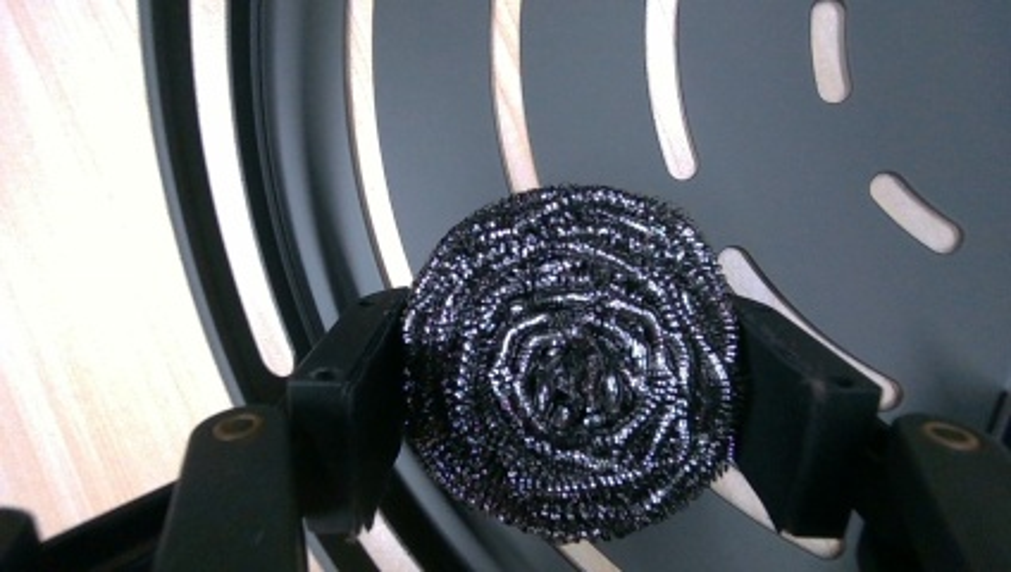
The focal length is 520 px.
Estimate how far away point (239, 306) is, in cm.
15.0
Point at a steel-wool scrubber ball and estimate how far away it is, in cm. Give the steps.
Pixel: (571, 327)
Endpoints: (564, 188), (577, 536)
Size in pixels = √((577 - 564)² + (536 - 188)²) = 348 px
True size ≈ 4.7 cm
Depth = focal length · true size / size in pixels = 520 · 4.7 / 348 = 7.0 cm
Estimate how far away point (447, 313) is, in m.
0.07
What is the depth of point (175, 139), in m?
0.15
